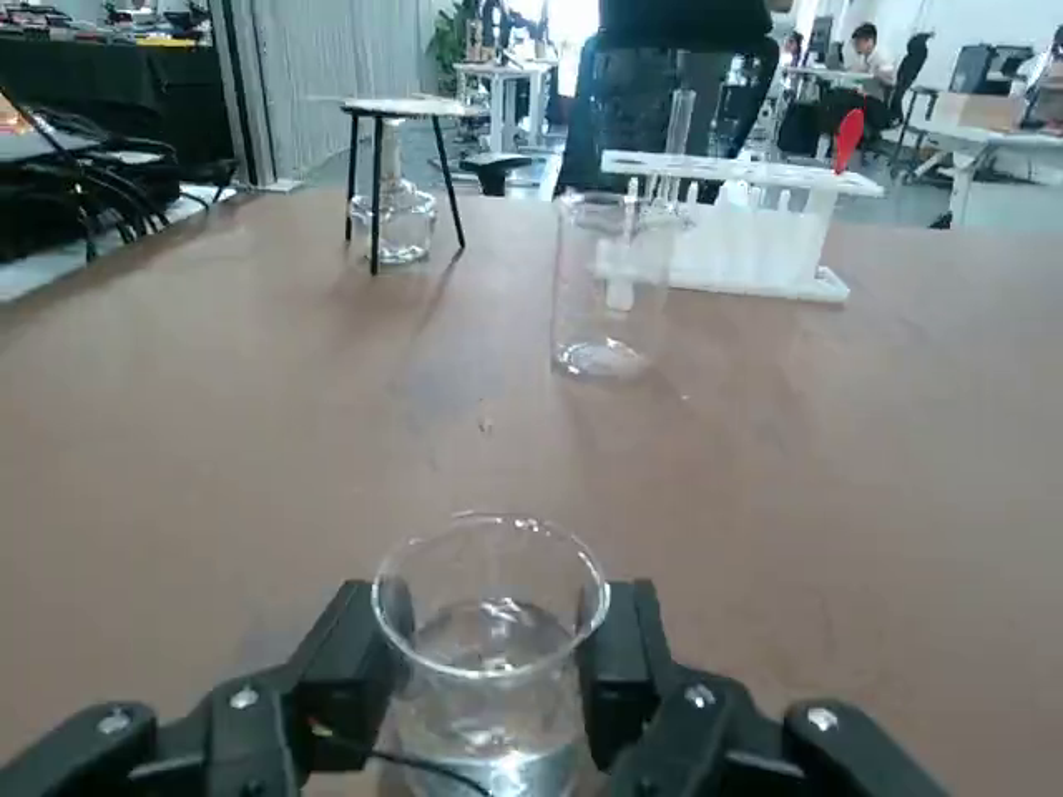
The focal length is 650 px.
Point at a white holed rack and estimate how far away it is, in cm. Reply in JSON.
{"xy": [751, 244], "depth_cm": 55.6}
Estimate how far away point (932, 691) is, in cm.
21.5
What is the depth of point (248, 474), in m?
0.298
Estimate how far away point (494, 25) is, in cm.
503.7
